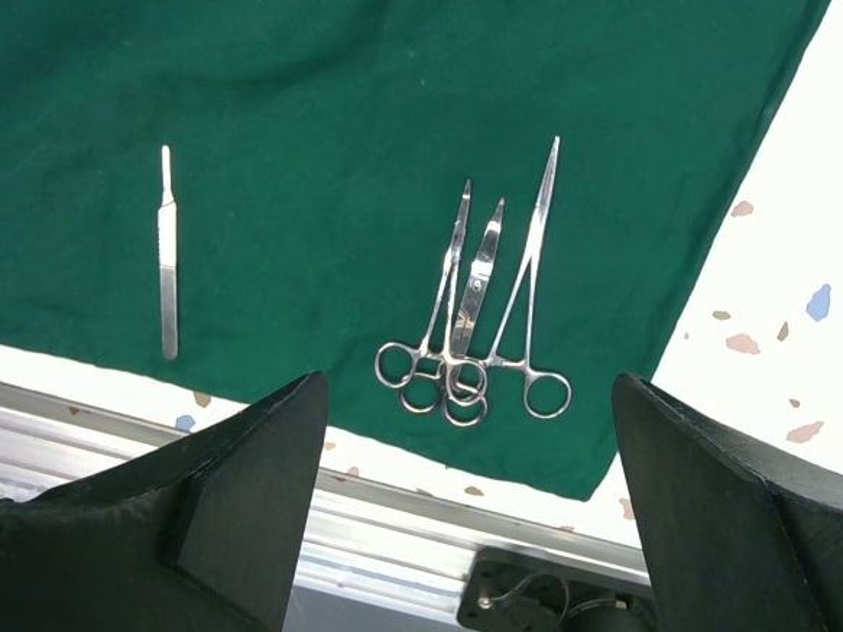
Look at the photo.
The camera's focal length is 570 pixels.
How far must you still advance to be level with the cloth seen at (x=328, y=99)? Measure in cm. 17.8 centimetres.
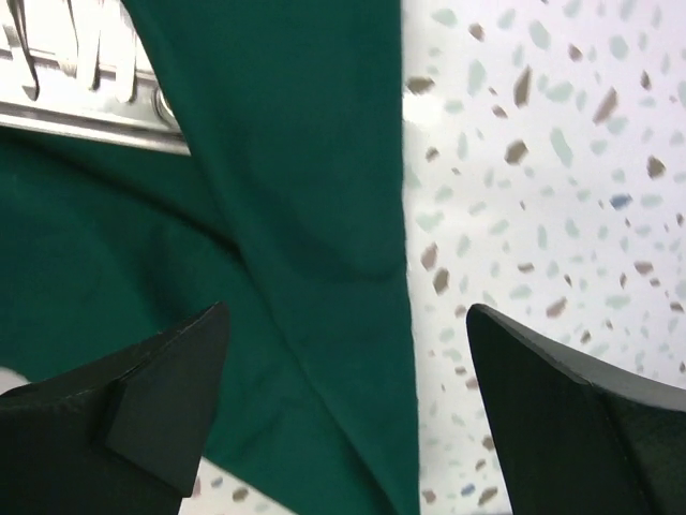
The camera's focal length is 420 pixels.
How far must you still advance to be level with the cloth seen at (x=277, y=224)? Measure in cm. 11.3 centimetres.
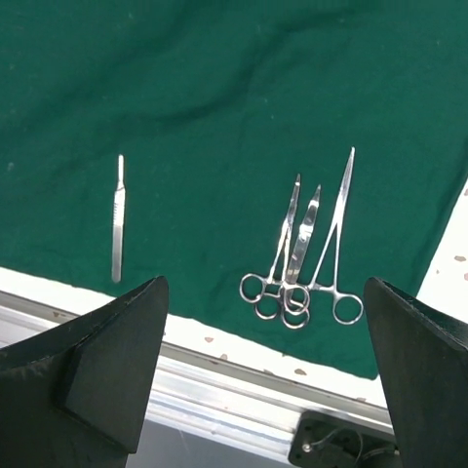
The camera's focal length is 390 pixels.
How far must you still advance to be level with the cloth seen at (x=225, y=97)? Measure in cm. 20.3 centimetres.
